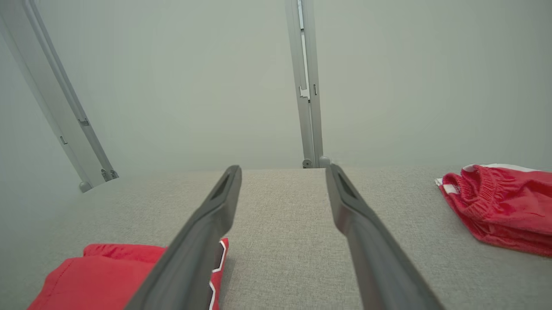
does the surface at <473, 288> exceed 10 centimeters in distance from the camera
yep
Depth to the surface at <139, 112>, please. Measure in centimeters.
approximately 86.9 centimeters
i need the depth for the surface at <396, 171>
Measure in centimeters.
approximately 40.3 centimeters
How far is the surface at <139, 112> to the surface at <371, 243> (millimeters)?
approximately 1014 millimeters
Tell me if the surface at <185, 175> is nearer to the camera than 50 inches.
yep
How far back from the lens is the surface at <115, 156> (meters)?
approximately 1.005 meters
